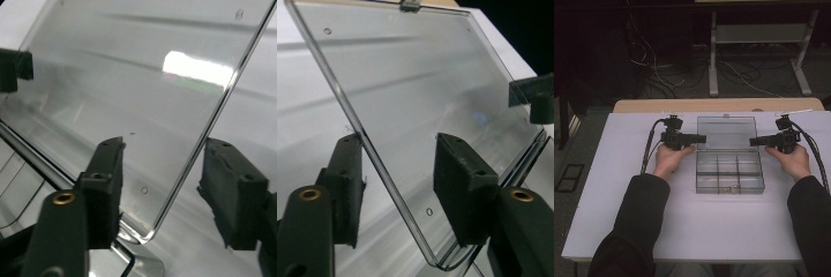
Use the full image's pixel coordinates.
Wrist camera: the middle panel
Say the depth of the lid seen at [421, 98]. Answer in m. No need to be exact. 0.22 m
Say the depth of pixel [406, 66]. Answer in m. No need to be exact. 0.23 m
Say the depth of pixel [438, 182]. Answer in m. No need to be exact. 0.10 m
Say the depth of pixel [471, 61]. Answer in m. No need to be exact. 0.33 m
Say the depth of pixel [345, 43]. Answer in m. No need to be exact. 0.20 m
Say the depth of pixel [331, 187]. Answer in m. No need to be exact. 0.07 m
